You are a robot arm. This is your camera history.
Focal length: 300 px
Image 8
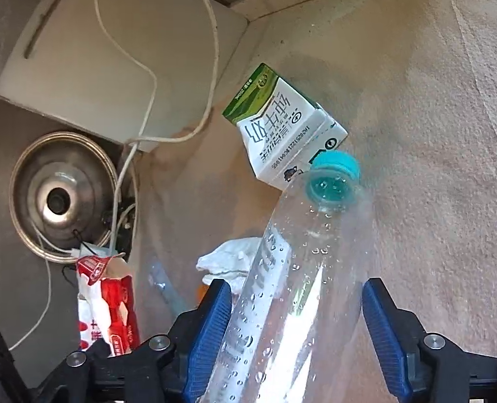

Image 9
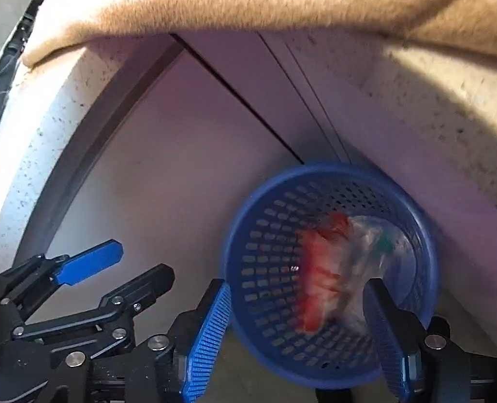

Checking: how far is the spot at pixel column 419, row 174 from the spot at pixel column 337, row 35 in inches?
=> ~5.8 inches
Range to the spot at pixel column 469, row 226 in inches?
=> ~6.1 inches
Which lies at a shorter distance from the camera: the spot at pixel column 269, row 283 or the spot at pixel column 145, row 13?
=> the spot at pixel column 145, row 13
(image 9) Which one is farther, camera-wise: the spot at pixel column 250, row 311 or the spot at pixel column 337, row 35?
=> the spot at pixel column 250, row 311
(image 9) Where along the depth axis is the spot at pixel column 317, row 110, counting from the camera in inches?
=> ~11.9 inches
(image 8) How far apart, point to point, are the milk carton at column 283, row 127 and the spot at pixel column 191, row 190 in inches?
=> ~7.9 inches
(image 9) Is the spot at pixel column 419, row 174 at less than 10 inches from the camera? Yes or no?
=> yes
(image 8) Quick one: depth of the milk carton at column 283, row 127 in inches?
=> ~7.9 inches
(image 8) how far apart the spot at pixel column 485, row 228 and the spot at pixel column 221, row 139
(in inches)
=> ~11.5 inches
